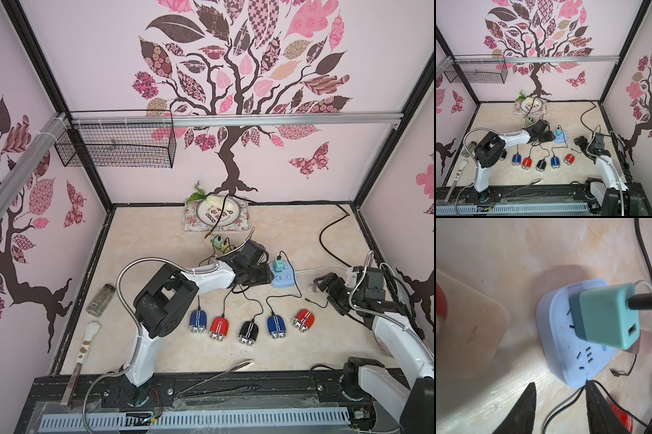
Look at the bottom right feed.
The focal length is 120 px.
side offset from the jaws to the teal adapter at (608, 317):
3.3cm right
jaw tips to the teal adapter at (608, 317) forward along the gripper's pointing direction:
1.1cm
